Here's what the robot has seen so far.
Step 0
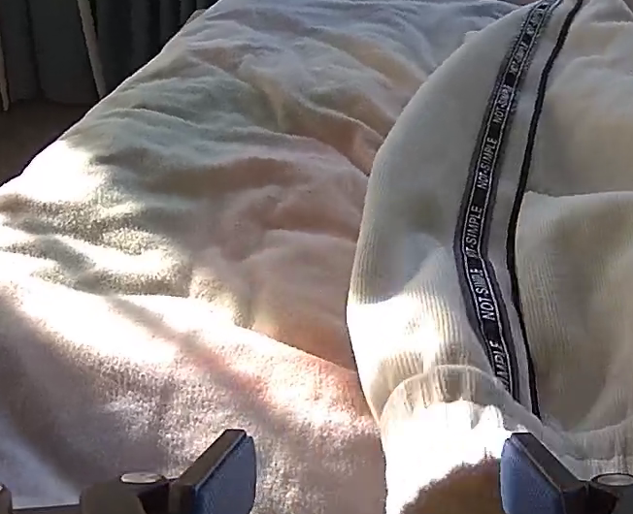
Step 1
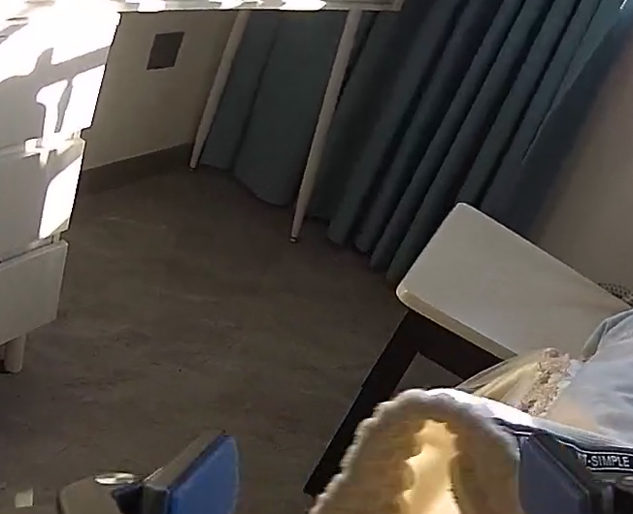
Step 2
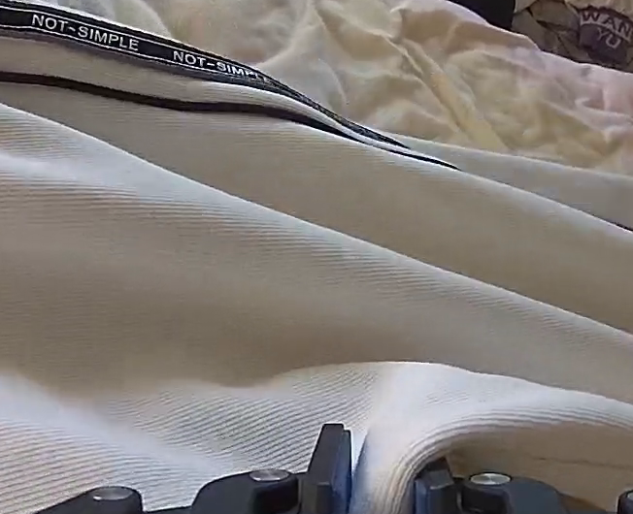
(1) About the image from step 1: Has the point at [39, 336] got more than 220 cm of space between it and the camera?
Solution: No.
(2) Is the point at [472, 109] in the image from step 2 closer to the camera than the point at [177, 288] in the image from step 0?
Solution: No.
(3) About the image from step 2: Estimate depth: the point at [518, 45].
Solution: 54.5 cm.
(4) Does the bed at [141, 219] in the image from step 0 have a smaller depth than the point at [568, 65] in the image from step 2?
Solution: Yes.
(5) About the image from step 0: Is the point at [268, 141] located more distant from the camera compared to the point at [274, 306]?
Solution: Yes.
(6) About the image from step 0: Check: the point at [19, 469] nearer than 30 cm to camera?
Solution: Yes.
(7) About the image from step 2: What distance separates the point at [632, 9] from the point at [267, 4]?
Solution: 93.1 cm.
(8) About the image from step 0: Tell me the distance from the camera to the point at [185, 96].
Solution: 49.4 cm.
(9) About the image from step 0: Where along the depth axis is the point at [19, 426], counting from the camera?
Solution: 26.5 cm.
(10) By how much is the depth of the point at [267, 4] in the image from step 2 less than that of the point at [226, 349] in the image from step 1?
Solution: 104.4 cm.
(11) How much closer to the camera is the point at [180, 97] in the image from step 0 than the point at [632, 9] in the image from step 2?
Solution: 60.9 cm.
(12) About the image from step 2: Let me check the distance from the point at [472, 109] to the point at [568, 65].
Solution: 16.3 cm.
